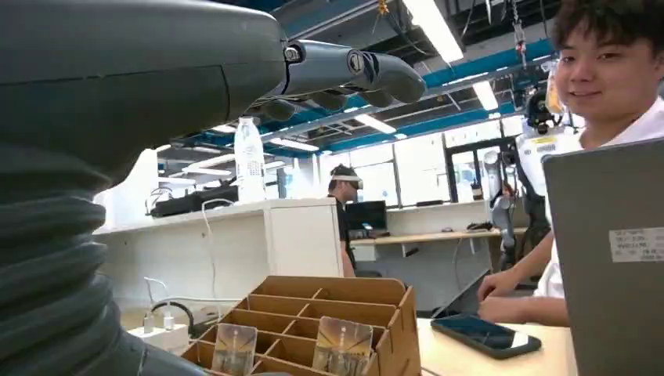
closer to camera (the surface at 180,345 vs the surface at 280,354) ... the surface at 280,354
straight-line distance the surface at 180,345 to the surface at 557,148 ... 1775 millimetres
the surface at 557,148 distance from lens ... 1609 millimetres
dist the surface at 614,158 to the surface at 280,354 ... 325 millimetres
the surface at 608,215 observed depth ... 267 millimetres
